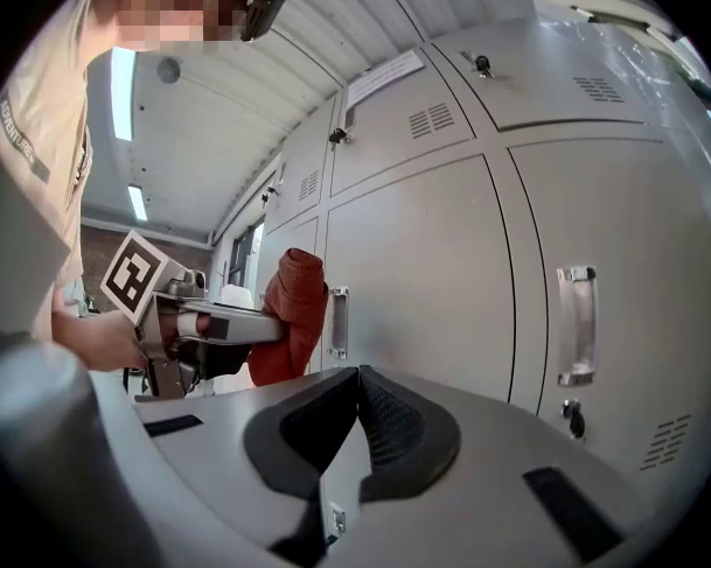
Which has the larger distance to the camera, the locker door seen at (430,285) or the door handle seen at (339,322)? Use a full sentence.
Given the locker door seen at (430,285) and the door handle seen at (339,322), the farther one from the lens is the door handle.
At what distance from the camera does the spot at (447,181) appear? Use a full sentence.
The distance from the camera to the spot at (447,181) is 0.179 meters.
What's the depth of the spot at (377,141) in this frame? Use a full sentence.
The distance from the camera to the spot at (377,141) is 0.257 meters.
depth from camera for the spot at (223,343)
Use a full sentence.
The estimated depth of the spot at (223,343) from the camera is 0.134 meters.
How far away from the viewer does the spot at (440,335) sit? Use a full sentence.
The camera is separated from the spot at (440,335) by 0.171 meters.
How much distance separates the camera from the spot at (390,351)? Use a full sentence.
The spot at (390,351) lies at roughly 0.205 meters from the camera.
